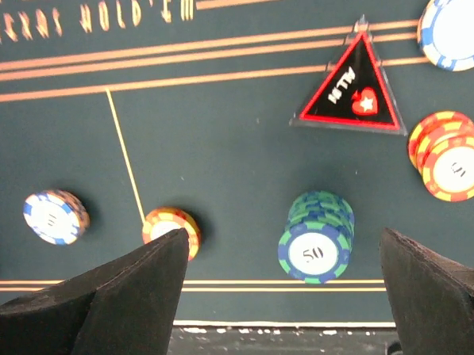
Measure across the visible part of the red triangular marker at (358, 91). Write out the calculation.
Physical size ≈ 5.0 cm
Opposite edges: (329, 72), (402, 120)
Size in the image = √((402 - 329)² + (120 - 72)²) = 87 px
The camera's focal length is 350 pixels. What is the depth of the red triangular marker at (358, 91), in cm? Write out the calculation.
Distance = focal length · physical size / size in the image = 350 · 5.0 / 87 = 20.1 cm
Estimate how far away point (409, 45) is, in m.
0.190
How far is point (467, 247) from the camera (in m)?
0.233
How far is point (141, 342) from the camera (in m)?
0.100
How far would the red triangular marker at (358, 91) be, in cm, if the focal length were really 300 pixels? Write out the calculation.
Distance = focal length · physical size / size in the image = 300 · 5.0 / 87 = 17.2 cm
